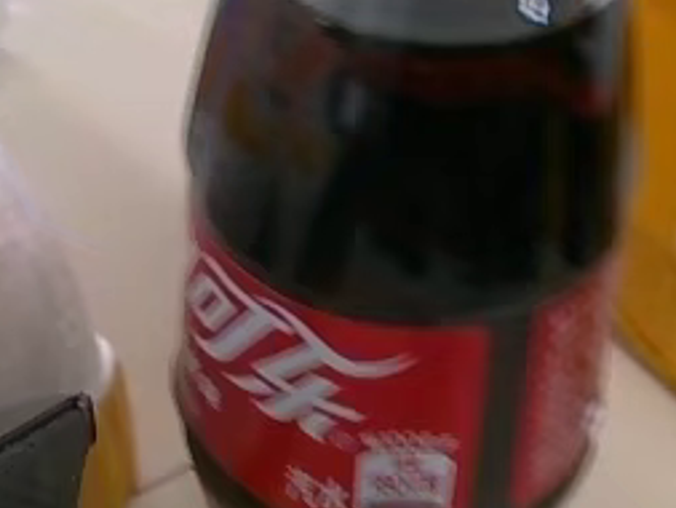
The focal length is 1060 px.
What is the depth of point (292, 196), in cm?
10.1
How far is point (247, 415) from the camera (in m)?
0.12
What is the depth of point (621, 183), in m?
0.11
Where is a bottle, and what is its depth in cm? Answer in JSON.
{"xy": [412, 100], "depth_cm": 9.4}
